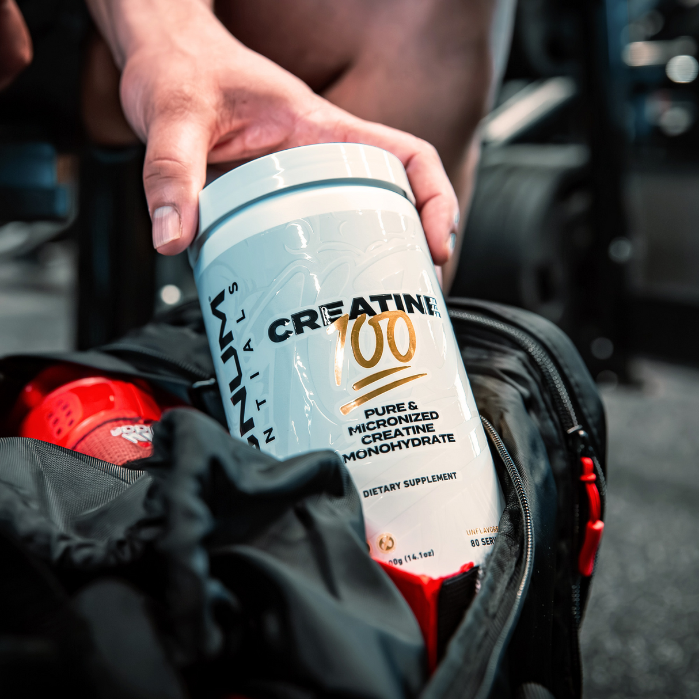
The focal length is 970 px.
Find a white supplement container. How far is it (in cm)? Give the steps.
Pixel: (346, 346)
Edges: (255, 160), (455, 570)
Size in pixels = sqrt((455 - 255)**2 + (570 - 160)**2) = 456 px
Real size ~ 16.9 cm
Depth = focal length * real size / size in pixels = 970 * 16.9 / 456 = 35.9 cm
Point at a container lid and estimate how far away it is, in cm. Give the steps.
Pixel: (299, 177)
Edges: (201, 198), (395, 158)
Size in pixels = sqrt((395 - 201)**2 + (198 - 158)**2) = 198 px
Real size ~ 7.7 cm
Depth = focal length * real size / size in pixels = 970 * 7.7 / 198 = 37.7 cm
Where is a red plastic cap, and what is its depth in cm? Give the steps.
Pixel: (93, 417)
Edges: (26, 405), (159, 418)
Size in pixels = sqrt((159 - 26)**2 + (418 - 405)**2) = 134 px
Real size ~ 5.8 cm
Depth = focal length * real size / size in pixels = 970 * 5.8 / 134 = 42.0 cm
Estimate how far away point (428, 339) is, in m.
0.37
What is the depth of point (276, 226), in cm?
36.6
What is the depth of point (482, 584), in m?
0.34
